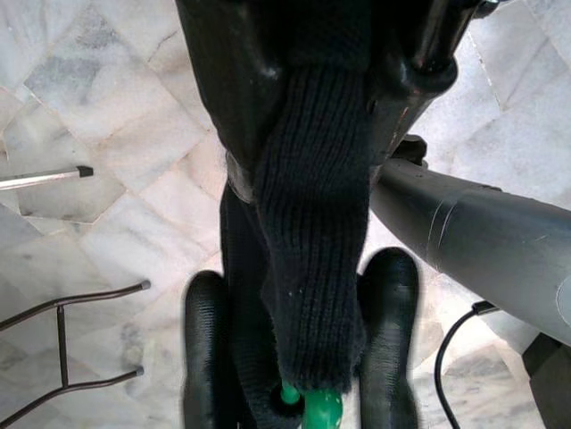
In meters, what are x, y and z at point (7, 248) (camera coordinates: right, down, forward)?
(-0.781, 0.076, 0.970)

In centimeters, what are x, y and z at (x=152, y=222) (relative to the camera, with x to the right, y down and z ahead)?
(-35.4, 0.6, 92.2)

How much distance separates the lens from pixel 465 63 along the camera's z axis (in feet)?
2.37

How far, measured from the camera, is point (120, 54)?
747mm

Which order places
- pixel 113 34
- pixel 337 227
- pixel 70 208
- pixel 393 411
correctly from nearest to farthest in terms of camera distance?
pixel 337 227 → pixel 393 411 → pixel 113 34 → pixel 70 208

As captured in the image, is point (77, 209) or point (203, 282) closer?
point (203, 282)

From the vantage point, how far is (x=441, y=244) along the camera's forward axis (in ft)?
0.89

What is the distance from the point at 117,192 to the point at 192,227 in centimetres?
20.5

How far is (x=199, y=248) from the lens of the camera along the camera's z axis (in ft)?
3.12

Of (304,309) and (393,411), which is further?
(393,411)

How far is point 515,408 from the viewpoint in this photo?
1.16m

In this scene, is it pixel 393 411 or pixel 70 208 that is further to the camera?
pixel 70 208

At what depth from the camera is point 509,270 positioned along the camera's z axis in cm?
22.2

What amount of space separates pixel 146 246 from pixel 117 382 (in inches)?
21.05

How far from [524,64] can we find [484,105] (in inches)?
3.94

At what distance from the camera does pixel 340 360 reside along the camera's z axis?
0.205 feet

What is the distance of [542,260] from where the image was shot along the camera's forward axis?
205 millimetres

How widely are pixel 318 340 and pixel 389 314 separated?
0.04 metres

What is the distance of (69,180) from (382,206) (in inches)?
32.99

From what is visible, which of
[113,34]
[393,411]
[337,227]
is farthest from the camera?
[113,34]

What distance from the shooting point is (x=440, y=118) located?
0.77 metres

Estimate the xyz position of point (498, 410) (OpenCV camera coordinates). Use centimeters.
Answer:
(70.8, 63.7, 117.2)
